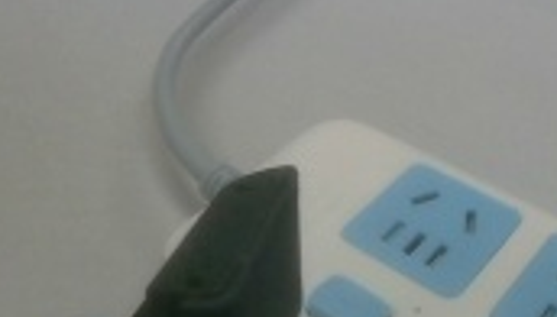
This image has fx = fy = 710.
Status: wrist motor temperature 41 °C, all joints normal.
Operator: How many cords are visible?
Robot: There is one cord visible.
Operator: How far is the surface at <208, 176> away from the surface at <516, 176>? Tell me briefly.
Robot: Straight line: 3.8 inches.
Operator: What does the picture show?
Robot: A white power strip with blue socket panels and a grey cord lies on a plain grey surface, with a dark gripper finger in front of it.
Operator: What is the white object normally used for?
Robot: It is used to supply electricity to several plugged-in devices.
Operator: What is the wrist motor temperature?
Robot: The wrist motor temperature is 41 °C.
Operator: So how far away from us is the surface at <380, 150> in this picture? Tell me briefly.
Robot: 7.7 inches or so.
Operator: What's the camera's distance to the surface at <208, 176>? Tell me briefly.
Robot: Roughly 8.2 inches from the viewpoint.
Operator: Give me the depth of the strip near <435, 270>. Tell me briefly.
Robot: Close to 6.3 inches.
